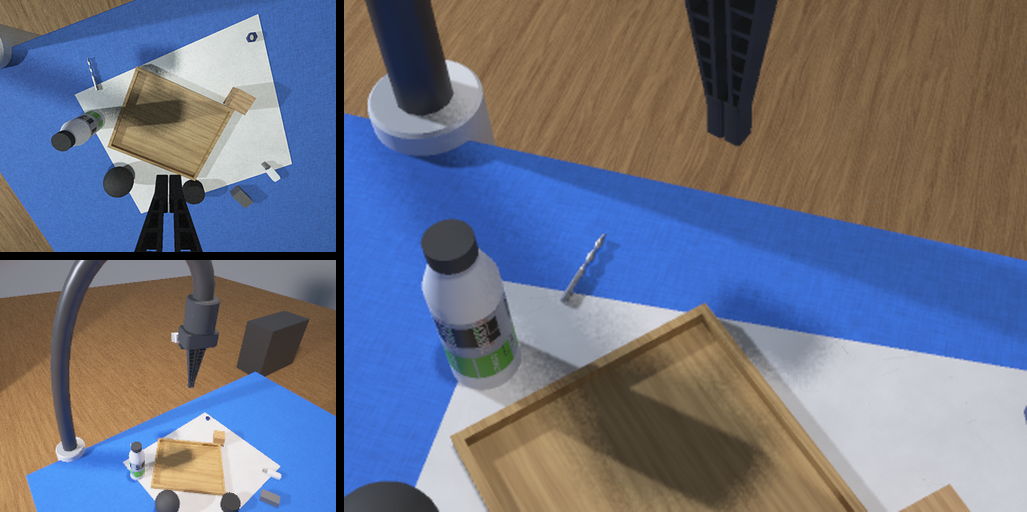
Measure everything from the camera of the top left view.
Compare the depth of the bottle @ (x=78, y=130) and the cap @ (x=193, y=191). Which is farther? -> I think the cap.
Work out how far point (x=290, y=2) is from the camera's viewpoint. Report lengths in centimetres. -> Estimated at 32.2 cm.
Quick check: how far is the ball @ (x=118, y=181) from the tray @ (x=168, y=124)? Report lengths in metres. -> That's roughly 0.158 m.
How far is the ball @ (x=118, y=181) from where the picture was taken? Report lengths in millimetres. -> 367 mm from the camera.
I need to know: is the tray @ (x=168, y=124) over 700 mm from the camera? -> no
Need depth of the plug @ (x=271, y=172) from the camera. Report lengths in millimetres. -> Looks like 412 mm.
